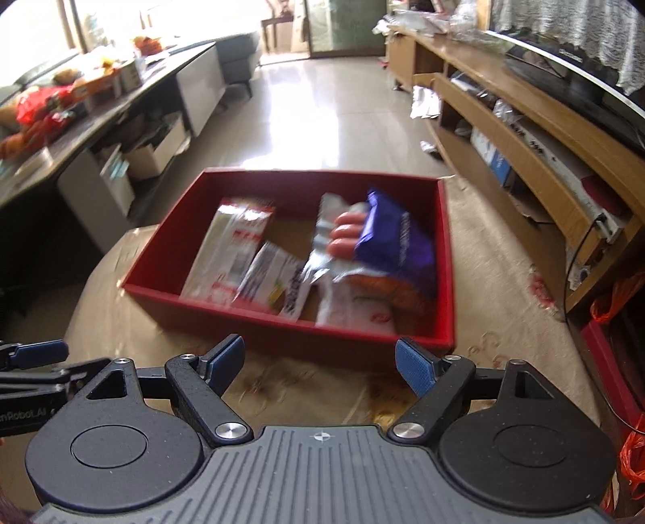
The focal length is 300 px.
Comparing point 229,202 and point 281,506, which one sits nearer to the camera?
point 281,506

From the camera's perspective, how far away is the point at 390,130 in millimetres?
1059

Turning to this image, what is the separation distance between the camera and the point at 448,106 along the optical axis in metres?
0.754

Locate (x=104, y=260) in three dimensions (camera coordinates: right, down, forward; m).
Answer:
(-0.314, -0.018, 0.352)

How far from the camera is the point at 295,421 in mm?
220

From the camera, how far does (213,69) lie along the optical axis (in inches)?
43.52

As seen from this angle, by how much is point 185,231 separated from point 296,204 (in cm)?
13.1

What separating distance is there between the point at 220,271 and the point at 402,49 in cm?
134.5

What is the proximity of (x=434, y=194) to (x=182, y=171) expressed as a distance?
985 mm

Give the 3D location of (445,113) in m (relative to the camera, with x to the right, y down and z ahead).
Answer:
(0.376, -0.485, 0.775)

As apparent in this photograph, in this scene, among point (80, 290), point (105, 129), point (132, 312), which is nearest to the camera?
point (132, 312)

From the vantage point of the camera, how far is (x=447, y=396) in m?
0.069

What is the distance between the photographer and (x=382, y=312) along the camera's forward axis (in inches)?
10.04

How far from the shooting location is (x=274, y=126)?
1153 mm

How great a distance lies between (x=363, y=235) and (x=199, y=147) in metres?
1.134

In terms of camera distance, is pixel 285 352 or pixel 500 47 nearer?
pixel 285 352

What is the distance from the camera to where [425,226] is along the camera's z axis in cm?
31.2

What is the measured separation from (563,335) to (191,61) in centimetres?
129.4

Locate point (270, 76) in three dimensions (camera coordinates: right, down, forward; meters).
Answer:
(-0.360, -1.361, 1.757)

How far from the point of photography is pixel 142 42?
1.102m

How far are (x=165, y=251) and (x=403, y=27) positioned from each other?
1435 mm

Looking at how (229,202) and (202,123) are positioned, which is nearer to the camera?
(229,202)

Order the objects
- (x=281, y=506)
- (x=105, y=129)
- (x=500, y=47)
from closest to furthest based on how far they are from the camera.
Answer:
(x=281, y=506) < (x=105, y=129) < (x=500, y=47)
